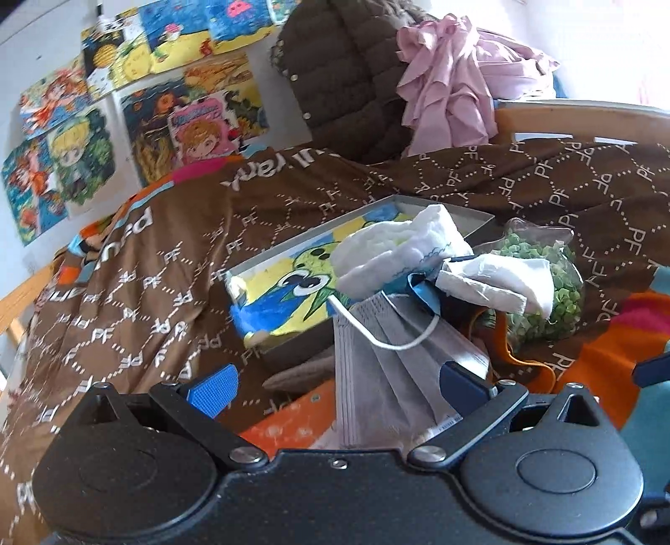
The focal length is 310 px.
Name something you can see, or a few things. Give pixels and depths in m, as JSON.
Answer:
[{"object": "grey face mask", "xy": [377, 377], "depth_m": 0.184}, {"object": "white tissue", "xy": [494, 281], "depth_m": 0.186}, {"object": "white folded cloth", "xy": [398, 252], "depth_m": 0.217}, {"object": "orange box", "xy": [289, 419], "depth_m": 0.206}]

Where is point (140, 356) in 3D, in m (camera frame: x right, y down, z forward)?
(-0.272, 0.090, 0.361)

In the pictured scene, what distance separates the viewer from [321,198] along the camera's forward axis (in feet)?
2.091

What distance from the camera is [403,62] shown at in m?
0.630

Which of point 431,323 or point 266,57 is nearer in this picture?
point 431,323

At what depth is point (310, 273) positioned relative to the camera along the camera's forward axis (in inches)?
19.38

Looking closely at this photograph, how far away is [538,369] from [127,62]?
1415 mm

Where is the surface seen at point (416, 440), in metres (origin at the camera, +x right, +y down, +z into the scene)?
(0.046, 0.091, 0.170)

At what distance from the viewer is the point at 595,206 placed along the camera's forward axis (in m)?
0.305

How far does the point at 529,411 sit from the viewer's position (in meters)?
0.079

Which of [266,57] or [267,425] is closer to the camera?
[267,425]

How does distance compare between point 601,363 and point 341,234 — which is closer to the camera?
point 601,363

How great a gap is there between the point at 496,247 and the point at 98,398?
1.189 feet

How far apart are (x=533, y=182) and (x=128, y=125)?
1.232 meters

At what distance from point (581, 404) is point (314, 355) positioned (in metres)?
0.279

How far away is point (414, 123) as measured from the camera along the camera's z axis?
0.623m

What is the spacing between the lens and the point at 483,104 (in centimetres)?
52.1

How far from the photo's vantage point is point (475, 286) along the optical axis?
6.96 inches
